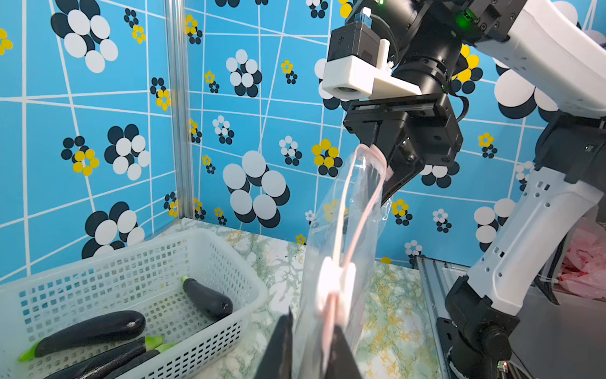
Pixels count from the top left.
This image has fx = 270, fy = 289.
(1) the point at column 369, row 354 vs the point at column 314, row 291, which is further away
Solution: point at column 369, row 354
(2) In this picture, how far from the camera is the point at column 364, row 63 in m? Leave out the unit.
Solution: 0.197
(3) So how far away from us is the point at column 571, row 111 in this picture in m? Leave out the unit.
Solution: 0.338
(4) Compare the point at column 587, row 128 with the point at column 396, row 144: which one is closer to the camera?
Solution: point at column 396, row 144
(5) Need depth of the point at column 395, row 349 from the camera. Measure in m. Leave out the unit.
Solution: 0.506
